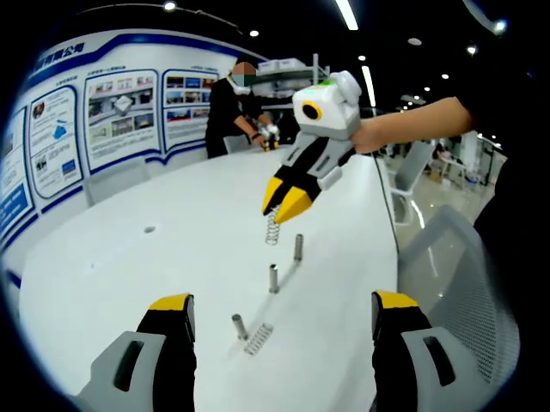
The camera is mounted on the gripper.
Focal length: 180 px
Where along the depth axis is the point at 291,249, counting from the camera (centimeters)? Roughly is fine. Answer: ~38 centimeters.
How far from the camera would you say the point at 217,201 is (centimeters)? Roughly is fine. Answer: ~59 centimeters.
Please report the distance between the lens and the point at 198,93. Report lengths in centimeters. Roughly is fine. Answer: ~196 centimeters.
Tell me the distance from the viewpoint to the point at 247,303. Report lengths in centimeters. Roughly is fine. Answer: ~26 centimeters.
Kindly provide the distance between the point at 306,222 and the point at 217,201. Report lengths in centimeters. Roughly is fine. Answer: ~31 centimeters.
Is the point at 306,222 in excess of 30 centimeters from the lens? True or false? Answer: True.
